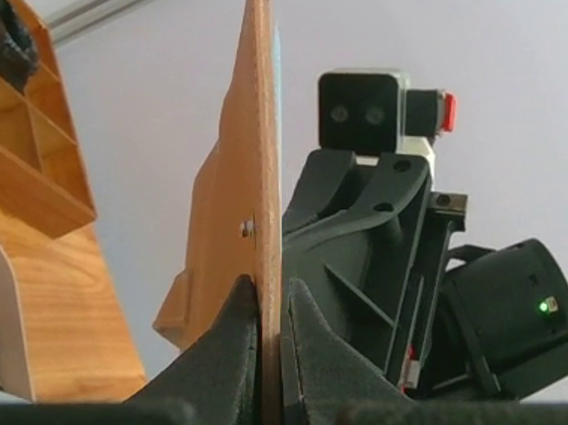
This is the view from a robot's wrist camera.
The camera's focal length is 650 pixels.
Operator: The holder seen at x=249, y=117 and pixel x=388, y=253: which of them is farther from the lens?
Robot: pixel x=388, y=253
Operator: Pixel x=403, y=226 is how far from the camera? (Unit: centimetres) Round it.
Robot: ~26 centimetres
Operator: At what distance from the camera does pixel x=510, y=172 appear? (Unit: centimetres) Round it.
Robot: ~73 centimetres
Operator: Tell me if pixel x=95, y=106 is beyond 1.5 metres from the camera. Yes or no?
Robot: no
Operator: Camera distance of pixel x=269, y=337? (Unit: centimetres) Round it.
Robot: ~11 centimetres
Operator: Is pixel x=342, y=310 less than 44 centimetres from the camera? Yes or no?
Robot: yes
